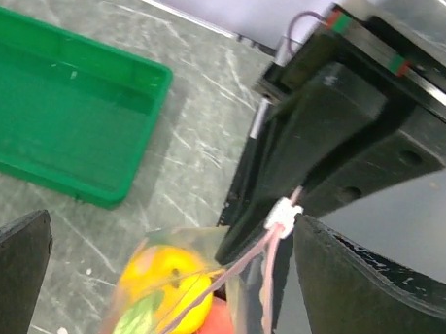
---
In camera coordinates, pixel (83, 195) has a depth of 0.524 m.
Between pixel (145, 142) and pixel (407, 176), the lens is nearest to pixel (407, 176).
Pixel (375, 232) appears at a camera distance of 0.678 m.
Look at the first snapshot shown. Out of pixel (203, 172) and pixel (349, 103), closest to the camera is pixel (349, 103).
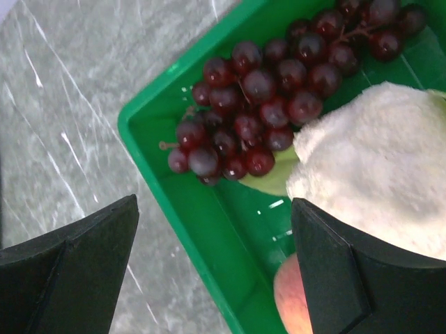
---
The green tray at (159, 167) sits 0.245 m from the camera.
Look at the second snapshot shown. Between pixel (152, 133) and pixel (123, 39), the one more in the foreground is pixel (152, 133).
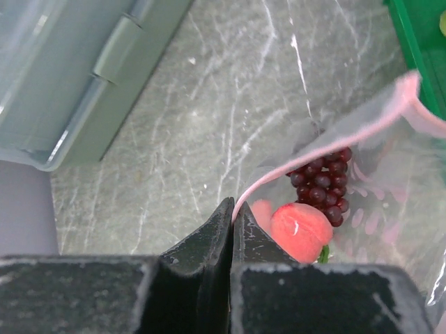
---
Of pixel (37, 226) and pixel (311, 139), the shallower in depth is pixel (311, 139).
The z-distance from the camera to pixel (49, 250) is 0.594 m.
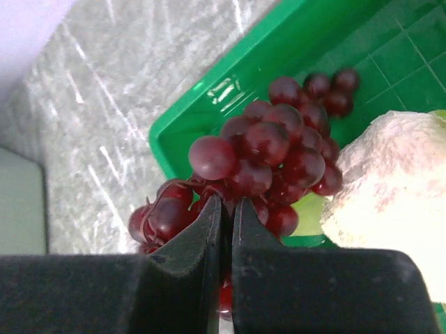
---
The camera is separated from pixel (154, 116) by 0.335 m.
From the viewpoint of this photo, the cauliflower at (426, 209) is 0.137 m away.
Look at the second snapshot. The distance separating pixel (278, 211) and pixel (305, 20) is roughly 0.152 m.
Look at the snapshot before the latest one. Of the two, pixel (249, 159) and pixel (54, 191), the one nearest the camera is pixel (249, 159).
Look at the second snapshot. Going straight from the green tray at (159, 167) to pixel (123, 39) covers 0.147 m.
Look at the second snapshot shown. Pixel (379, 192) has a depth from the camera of 0.151 m.
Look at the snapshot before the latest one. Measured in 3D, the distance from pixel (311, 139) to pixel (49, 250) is 0.526 m.
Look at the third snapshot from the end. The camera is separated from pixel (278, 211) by 0.264 m.
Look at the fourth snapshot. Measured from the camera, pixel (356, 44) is 0.215 m away.
